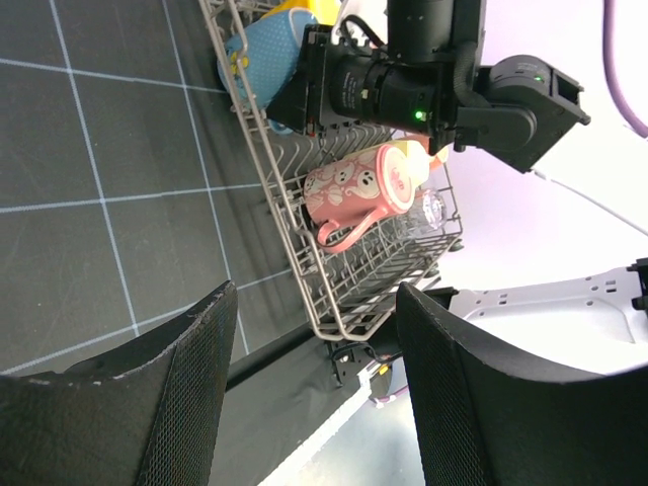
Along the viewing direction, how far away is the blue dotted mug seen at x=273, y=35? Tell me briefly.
I'd estimate 38.2cm.
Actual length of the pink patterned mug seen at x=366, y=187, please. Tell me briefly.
Probably 13.3cm.
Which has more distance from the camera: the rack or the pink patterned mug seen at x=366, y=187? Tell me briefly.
The rack lies farther out.
